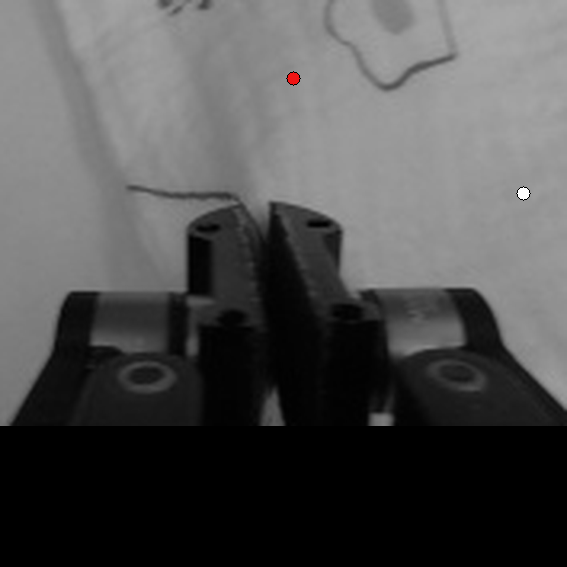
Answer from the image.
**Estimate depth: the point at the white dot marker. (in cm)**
13.5 cm

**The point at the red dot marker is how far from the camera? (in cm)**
14.5 cm

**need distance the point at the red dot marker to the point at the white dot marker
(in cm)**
4.9 cm

